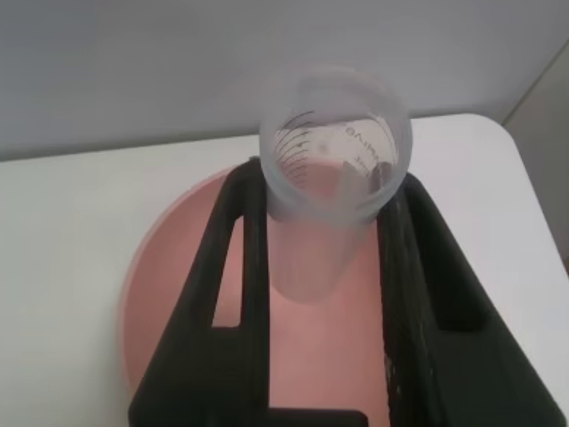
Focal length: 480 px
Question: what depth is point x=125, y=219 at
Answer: 11.5 inches

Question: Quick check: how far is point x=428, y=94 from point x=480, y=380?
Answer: 10.5 inches

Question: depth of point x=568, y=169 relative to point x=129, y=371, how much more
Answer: 10.9 inches

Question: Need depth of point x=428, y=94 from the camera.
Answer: 12.1 inches

